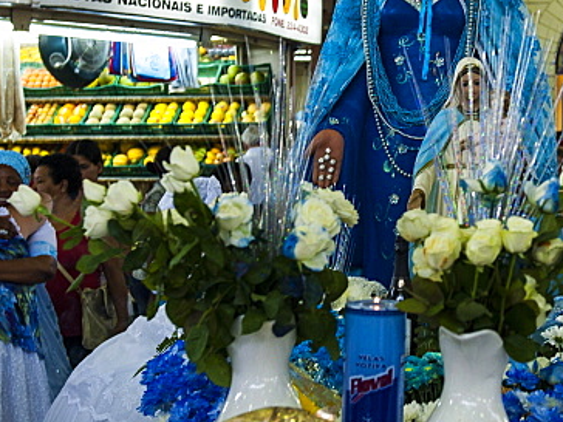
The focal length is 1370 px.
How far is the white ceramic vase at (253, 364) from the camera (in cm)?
254.5
